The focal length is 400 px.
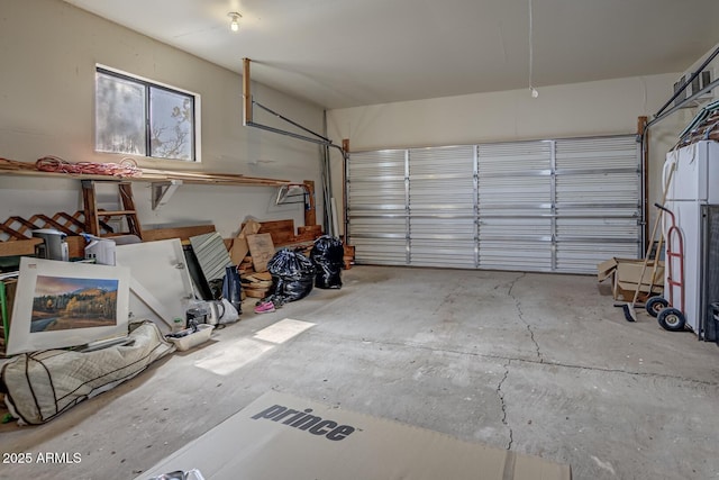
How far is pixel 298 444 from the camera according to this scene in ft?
3.62

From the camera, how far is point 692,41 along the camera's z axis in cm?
505

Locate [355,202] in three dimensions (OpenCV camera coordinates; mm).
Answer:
(-83, -784, 8453)

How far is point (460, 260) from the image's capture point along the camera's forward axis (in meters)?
7.74

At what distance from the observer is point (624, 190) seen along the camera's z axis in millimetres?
6660

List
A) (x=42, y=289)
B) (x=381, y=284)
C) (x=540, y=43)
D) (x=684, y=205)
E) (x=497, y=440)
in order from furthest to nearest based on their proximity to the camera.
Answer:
1. (x=381, y=284)
2. (x=540, y=43)
3. (x=684, y=205)
4. (x=42, y=289)
5. (x=497, y=440)

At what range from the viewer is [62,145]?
12.6 feet

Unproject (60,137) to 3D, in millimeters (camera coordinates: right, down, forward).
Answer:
(-2866, -979, 3824)

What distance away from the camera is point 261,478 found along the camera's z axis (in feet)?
3.18

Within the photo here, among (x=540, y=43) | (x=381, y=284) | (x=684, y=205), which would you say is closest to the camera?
(x=684, y=205)

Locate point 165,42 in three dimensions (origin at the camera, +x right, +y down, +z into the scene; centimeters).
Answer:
(-236, -241, 487)

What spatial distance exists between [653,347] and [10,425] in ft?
15.6

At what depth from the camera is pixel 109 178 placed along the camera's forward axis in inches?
153

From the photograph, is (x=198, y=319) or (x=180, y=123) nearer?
(x=198, y=319)

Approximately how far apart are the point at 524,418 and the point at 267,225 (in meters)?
5.03

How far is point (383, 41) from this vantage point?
4.96 metres

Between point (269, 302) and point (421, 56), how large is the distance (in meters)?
3.91

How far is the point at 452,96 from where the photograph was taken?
760cm

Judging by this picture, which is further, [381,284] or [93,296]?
[381,284]

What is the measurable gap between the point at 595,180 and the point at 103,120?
285 inches

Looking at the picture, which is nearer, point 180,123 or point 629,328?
point 629,328

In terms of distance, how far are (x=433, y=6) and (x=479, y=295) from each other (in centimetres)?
361

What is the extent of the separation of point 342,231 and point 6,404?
21.5 ft
